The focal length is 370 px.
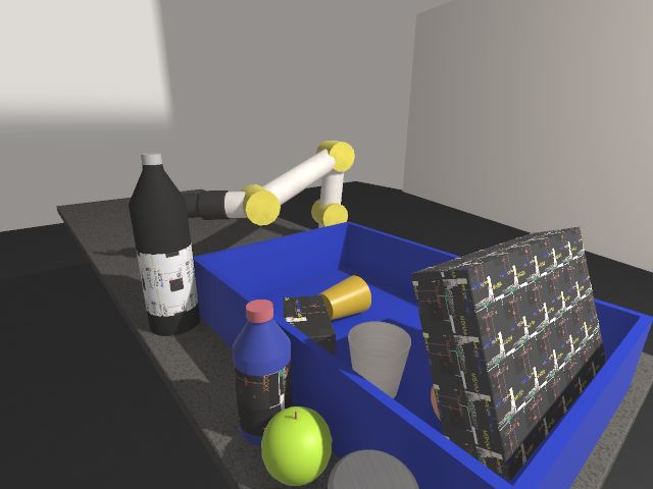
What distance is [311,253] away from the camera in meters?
0.858

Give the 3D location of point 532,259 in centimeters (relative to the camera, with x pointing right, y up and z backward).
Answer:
(21.7, -1.6, -38.8)

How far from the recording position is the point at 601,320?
0.530m

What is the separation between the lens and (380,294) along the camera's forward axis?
31.52 inches

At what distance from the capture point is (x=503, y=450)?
31.1cm

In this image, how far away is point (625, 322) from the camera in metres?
0.508

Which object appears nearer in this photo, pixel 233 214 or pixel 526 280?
pixel 526 280

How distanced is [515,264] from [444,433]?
0.591 ft

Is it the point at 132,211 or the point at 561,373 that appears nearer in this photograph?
the point at 561,373

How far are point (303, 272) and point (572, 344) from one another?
551 mm

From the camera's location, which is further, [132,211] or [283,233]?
[283,233]

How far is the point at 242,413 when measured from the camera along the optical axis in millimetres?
430

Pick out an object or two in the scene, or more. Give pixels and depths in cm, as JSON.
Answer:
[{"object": "cup", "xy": [380, 344], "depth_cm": 54.1}, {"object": "box", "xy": [509, 342], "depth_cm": 33.8}, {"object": "bottle", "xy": [261, 371], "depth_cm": 40.0}]

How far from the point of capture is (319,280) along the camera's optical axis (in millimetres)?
867

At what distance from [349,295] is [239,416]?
0.297m

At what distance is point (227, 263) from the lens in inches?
28.38

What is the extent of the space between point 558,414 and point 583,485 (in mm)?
88

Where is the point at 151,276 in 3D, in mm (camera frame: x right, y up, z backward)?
(-292, -54, -612)
